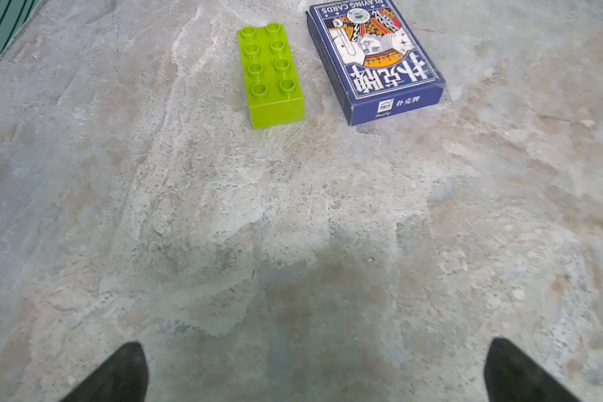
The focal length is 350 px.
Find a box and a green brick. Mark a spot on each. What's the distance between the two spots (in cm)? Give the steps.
Box: pixel (384, 76), depth: about 20.9 cm
Green brick: pixel (275, 95), depth: about 20.0 cm
Offset in the image plane: about 6.6 cm
Depth offset = 20.9 - 20.0 = 0.9 cm
Straight-line distance = sqrt(offset in the image plane^2 + depth offset^2) = sqrt(6.6^2 + 0.9^2) = 6.7 cm
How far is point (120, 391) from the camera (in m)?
0.08
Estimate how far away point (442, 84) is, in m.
0.21
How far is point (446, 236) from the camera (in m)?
0.18
